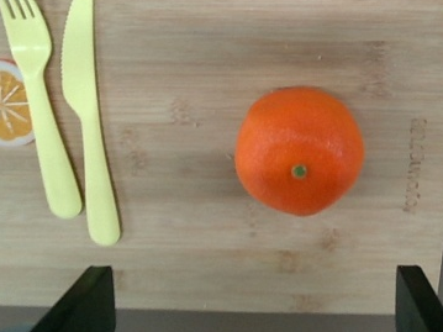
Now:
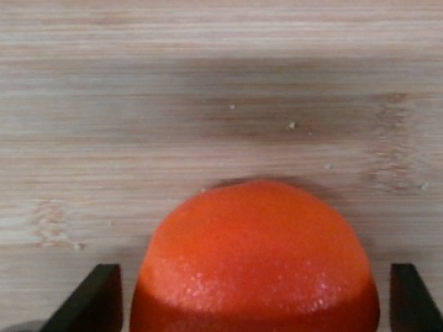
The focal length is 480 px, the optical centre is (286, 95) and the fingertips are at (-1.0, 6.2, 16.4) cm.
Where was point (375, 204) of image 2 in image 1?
[365, 104]
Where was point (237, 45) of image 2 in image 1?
[290, 11]
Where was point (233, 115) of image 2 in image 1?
[286, 51]
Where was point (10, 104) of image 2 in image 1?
[161, 42]
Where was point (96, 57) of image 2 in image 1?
[210, 17]
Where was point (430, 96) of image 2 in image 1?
[398, 43]
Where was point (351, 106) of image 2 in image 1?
[353, 48]
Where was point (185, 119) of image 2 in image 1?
[259, 53]
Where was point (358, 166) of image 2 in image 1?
[356, 81]
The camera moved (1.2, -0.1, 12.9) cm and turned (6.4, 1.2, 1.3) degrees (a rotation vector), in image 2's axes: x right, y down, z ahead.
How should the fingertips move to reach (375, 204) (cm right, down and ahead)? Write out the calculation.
Match in image 1: (365, 104)
Lens distortion: small
With the camera's turn undone = (365, 104) rotated by (-6.4, -1.2, -1.3) degrees = (356, 156)
Shift in y = 156 − 204 = -48 px
Pixels from centre = 156 − 95 = 61 px
Depth = (focal length × move down − pixels from centre × move ahead) / shift = (480 × (-0.1) − 61 × 12.9) / (-48) = (-48 − 786.9) / (-48) = -834.9 / (-48) = 17.4 cm
Right of the camera = (x − centre x) × depth / focal length = (375 − 286) × 17.4 / 480 = 3.2 cm
Down from the camera = (y − centre y) × depth / focal length = (204 − 95) × 17.4 / 480 = 4.0 cm
From the fingertips = (right, down, depth) − fingertips = (3.2, 4.0, 17.4) − (-1.0, 6.2, 16.4) = (4.2, -2.2, 1.0) cm
Would the fingertips close on that exact spot? no
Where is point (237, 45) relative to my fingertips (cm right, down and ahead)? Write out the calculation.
Match in image 1: (290, 11)
Lens distortion: small
With the camera's turn undone = (290, 11) rotated by (-6.4, -1.2, -1.3) degrees = (279, 65)
Shift in x = 279 − 237 = 42 px
Pixels from centre = 279 − 286 = -7 px
Depth = (focal length × move right − pixels from centre × move ahead) / shift = (480 × 1.2 − (-7) × 12.9) / 42 = (576 − (-90.3)) / 42 = 666.3 / 42 = 15.9 cm
Right of the camera = (x − centre x) × depth / focal length = (237 − 286) × 15.9 / 480 = -1.6 cm
Down from the camera = (y − centre y) × depth / focal length = (45 − 95) × 15.9 / 480 = -1.7 cm
From the fingertips = (right, down, depth) − fingertips = (-1.6, -1.7, 15.9) − (-1.0, 6.2, 16.4) = (-0.6, -7.9, -0.5) cm
Would the fingertips close on that exact spot? no
